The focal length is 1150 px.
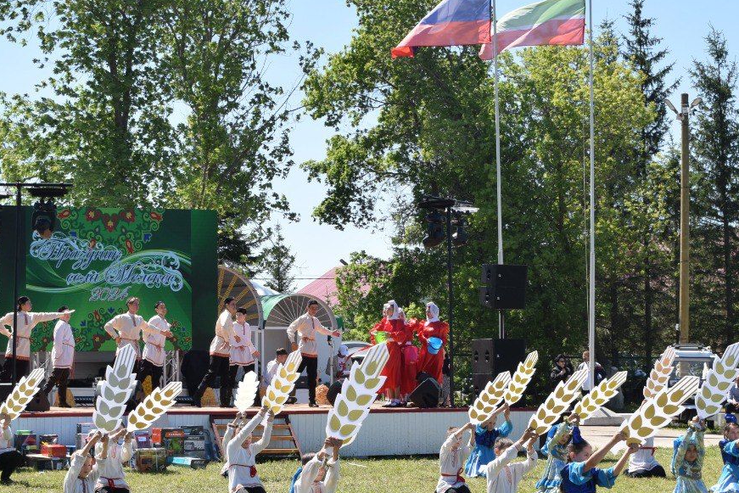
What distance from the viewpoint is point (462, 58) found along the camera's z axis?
3638 centimetres

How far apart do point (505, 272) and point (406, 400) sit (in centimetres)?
280

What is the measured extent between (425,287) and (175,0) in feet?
37.4

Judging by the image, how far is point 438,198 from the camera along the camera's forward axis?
2072 cm

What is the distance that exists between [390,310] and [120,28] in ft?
48.9

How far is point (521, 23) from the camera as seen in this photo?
1003 inches

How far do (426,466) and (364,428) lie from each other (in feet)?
6.04

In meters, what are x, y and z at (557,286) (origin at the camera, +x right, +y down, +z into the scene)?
(5.45, 1.16, 33.31)

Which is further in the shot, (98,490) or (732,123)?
(732,123)

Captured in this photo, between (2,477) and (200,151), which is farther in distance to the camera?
(200,151)

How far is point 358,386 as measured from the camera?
27.8 feet

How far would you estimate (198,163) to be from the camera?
32.2 m

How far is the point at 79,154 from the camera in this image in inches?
1220

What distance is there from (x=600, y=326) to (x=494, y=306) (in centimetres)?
2188

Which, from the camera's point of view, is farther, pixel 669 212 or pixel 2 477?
pixel 669 212

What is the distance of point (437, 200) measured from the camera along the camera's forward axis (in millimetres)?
20654

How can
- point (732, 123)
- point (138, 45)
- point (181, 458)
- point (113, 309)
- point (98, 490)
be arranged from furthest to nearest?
point (732, 123), point (138, 45), point (113, 309), point (181, 458), point (98, 490)

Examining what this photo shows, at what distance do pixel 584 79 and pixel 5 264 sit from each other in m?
22.2

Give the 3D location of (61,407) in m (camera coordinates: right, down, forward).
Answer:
(-5.03, 2.63, 18.49)

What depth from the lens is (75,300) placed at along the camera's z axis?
21.4m

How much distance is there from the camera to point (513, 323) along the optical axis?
1301 inches

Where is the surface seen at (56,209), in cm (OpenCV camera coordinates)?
(-590, -70, 2145)

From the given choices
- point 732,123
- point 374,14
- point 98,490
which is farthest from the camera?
point 732,123
